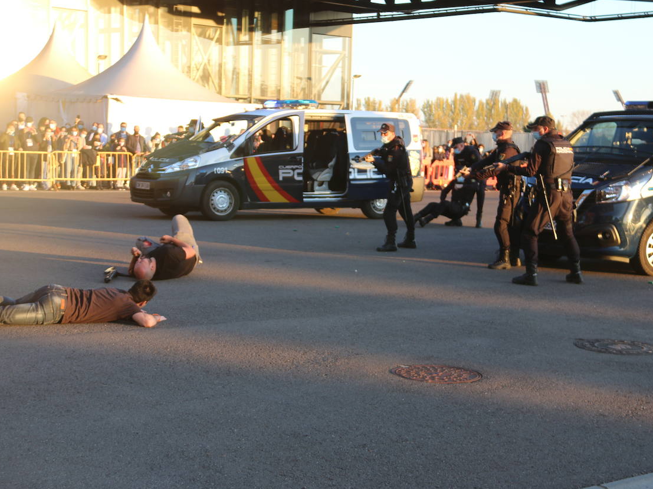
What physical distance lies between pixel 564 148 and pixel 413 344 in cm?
424

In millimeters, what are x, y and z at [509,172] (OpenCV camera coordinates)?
(2416, -947, 11643)

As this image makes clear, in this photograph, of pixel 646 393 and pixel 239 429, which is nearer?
pixel 239 429

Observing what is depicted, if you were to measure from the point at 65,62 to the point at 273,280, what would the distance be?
2299 cm

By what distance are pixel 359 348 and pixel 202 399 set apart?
1815mm

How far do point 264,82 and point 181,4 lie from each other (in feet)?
18.0

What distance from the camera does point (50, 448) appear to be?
461cm

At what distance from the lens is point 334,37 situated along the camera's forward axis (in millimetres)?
45056

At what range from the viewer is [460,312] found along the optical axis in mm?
8621

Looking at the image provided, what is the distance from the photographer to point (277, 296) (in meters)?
9.27

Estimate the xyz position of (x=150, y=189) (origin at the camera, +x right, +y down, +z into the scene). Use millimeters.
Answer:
(-3260, -1020, 16458)

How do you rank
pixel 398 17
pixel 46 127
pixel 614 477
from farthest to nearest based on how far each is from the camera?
pixel 398 17 > pixel 46 127 > pixel 614 477

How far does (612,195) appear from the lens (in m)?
10.8

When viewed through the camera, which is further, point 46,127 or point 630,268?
point 46,127

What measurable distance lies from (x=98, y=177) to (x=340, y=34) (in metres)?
22.4

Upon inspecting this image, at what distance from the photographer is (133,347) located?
687 centimetres

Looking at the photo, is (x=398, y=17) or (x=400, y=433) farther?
(x=398, y=17)

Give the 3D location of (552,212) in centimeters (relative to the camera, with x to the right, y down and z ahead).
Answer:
(263, -37, 1026)

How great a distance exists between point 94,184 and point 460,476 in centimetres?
2273

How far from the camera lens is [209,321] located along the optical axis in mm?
7946

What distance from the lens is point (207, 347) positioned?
6.92 m

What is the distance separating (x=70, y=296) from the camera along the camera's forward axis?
7.49 meters

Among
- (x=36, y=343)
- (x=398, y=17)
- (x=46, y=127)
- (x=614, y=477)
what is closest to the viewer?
(x=614, y=477)
